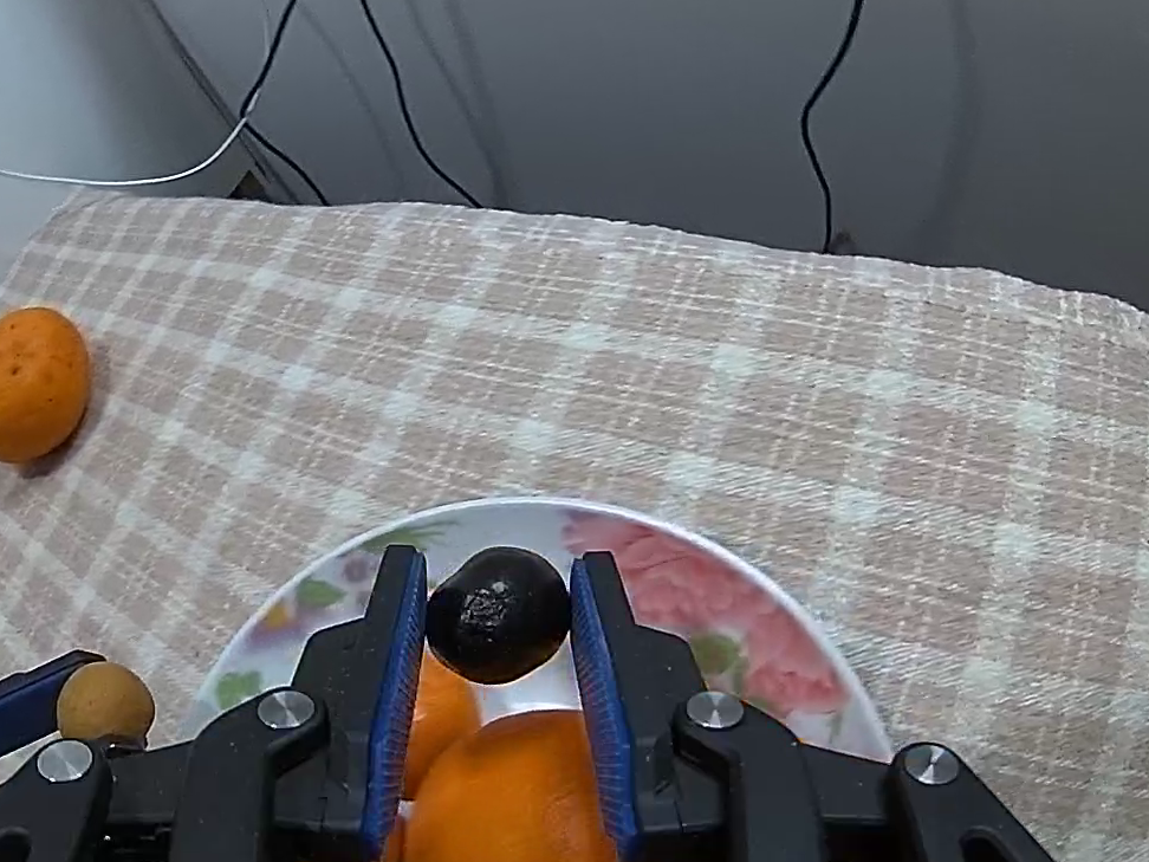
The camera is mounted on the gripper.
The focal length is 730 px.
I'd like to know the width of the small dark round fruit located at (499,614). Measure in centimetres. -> 2 centimetres or so.
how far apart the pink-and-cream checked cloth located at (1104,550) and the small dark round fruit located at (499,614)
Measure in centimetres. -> It comes to 17 centimetres.
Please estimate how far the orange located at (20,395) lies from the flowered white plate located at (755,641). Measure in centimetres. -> Approximately 29 centimetres.
